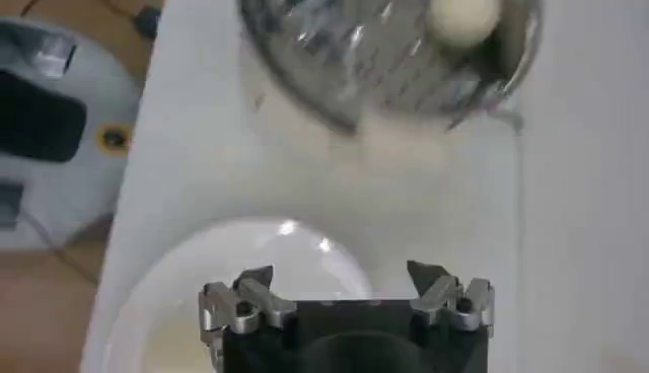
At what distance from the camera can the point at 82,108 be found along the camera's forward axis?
819mm

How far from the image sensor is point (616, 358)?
508mm

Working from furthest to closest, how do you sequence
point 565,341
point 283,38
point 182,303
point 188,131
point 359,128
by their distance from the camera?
point 565,341
point 188,131
point 182,303
point 283,38
point 359,128

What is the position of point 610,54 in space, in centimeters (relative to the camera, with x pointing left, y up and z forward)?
(-50.2, 24.2, 57.8)

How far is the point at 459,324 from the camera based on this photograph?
0.13 m

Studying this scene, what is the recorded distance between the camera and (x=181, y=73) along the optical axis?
1.401ft

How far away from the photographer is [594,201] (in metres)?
0.55

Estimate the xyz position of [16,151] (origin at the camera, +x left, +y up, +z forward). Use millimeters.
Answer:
(702, 90, 740)

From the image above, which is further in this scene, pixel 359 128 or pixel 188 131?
pixel 188 131

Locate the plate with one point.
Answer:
[233,274]

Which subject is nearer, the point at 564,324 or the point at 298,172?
the point at 298,172

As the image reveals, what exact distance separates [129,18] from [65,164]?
60.3 centimetres

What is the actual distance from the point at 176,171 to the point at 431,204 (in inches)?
14.12

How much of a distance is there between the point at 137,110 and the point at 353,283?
772 mm

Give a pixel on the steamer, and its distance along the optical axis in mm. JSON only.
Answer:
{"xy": [335, 75], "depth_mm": 324}

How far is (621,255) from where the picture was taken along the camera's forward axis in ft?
1.77

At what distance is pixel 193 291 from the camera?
1.239ft

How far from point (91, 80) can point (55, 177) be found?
0.27m

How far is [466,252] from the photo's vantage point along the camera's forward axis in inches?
19.82
